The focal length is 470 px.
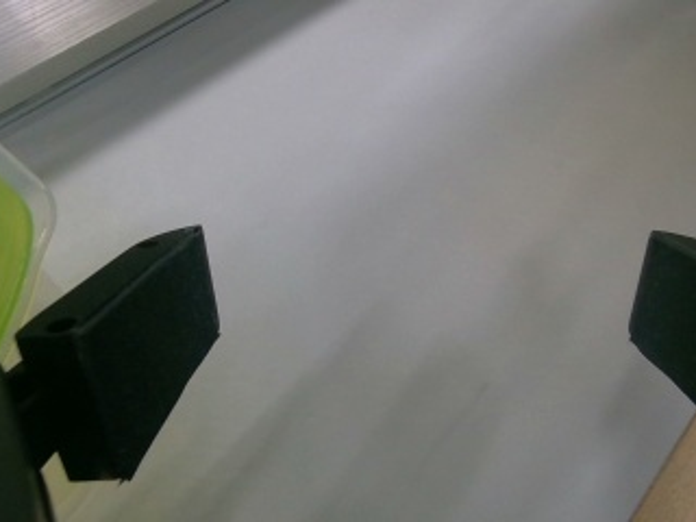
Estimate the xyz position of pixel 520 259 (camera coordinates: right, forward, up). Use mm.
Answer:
(55, 144, 0)

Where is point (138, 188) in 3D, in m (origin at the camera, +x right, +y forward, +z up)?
(-0.075, 0.178, 0.026)

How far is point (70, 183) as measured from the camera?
18.3 centimetres

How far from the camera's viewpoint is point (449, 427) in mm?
122

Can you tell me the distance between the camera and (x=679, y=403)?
11.7 cm

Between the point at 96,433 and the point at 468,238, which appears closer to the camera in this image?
the point at 96,433

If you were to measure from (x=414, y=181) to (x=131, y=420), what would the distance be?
0.389 feet

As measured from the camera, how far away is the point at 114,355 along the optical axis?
7.1 cm

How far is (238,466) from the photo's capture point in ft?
0.407

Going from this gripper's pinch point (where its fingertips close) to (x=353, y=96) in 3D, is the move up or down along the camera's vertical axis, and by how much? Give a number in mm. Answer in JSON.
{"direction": "up", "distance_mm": 68}

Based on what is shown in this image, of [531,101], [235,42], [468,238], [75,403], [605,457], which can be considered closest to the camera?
[75,403]

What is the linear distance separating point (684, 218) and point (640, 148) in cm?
3.1

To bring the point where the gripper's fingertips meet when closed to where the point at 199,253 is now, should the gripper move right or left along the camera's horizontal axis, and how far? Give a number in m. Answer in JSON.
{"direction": "left", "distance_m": 0.049}

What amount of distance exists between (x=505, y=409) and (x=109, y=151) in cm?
17.0

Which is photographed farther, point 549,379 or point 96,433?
point 549,379

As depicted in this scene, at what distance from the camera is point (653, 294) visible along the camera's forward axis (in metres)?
0.085

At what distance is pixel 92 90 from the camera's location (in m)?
0.209

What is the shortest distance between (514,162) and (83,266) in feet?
0.493

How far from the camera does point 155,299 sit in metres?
0.082

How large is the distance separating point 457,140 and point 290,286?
82mm

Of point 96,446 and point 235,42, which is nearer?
point 96,446

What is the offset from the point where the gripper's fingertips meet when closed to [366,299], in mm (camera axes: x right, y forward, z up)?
(-14, 34, -10)

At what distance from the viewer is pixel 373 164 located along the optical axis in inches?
6.73

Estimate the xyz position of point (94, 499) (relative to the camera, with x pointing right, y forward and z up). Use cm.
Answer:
(-6.3, 12.4, -6.0)

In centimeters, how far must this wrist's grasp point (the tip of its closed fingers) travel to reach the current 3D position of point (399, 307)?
3.4

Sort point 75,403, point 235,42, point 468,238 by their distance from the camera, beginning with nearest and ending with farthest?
1. point 75,403
2. point 468,238
3. point 235,42

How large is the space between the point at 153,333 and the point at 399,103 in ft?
0.455
